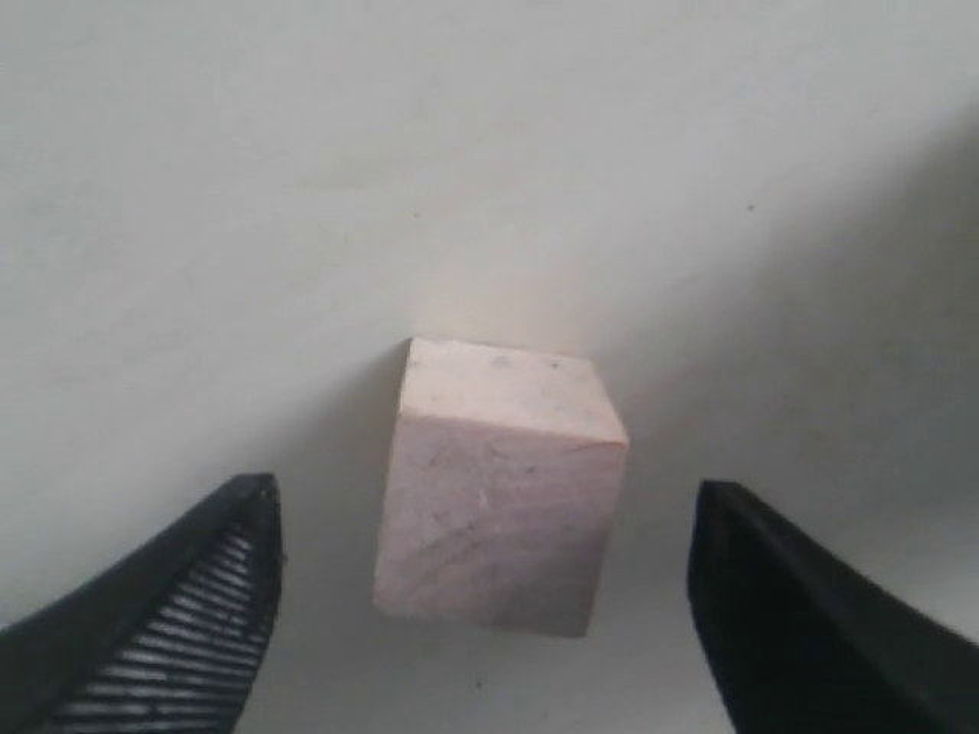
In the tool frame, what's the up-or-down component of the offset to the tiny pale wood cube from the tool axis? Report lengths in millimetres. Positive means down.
-13
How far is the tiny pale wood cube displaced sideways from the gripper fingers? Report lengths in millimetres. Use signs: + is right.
+2
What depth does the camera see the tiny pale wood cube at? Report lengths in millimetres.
117
